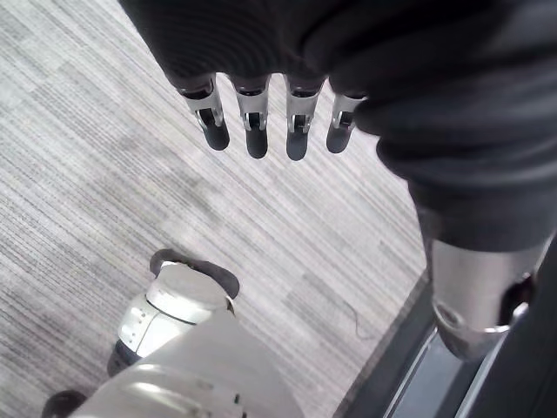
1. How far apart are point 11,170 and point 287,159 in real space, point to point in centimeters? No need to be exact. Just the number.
51
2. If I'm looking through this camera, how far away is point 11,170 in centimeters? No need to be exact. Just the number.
47
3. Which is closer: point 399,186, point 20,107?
point 20,107
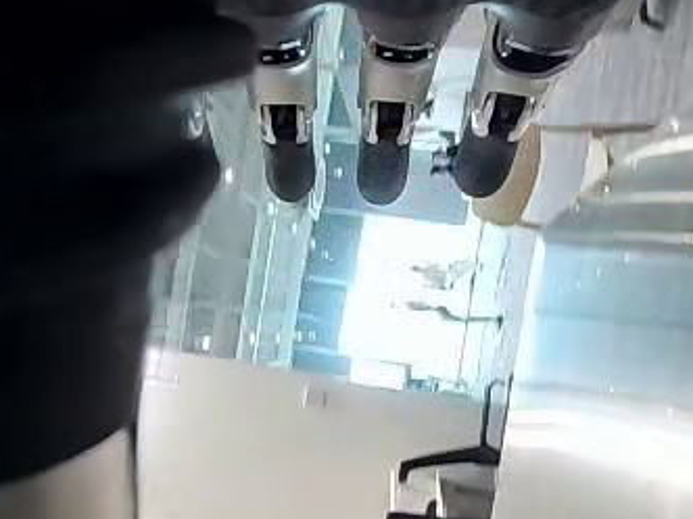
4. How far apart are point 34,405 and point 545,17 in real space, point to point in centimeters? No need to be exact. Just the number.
10
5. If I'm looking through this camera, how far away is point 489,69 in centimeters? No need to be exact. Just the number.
15
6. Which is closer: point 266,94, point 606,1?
point 606,1
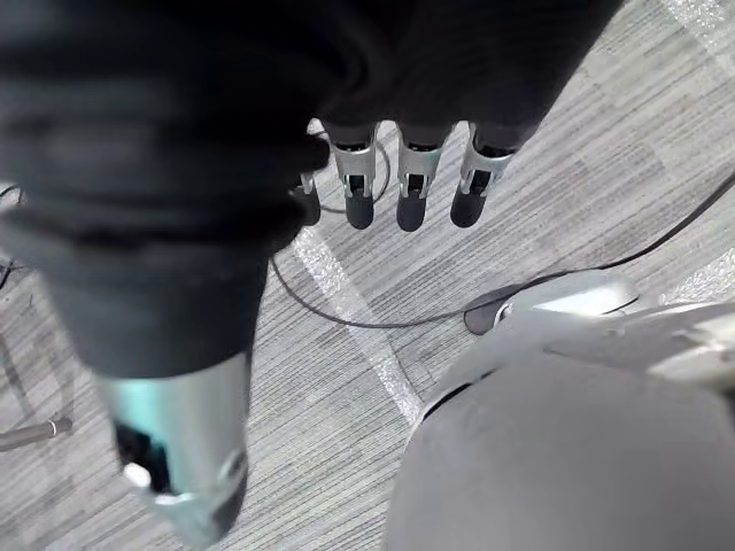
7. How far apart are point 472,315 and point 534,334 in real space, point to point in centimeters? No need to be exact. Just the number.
39
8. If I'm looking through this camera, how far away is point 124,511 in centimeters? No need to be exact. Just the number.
73
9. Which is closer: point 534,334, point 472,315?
point 534,334
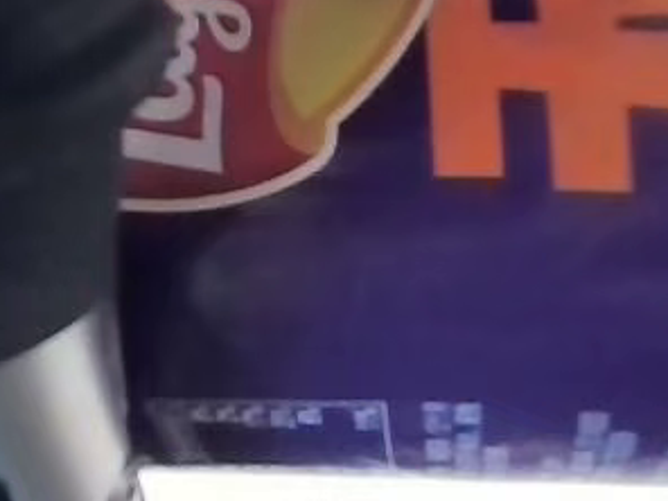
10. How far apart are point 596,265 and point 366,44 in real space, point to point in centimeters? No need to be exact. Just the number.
3
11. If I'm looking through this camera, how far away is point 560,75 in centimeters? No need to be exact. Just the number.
8
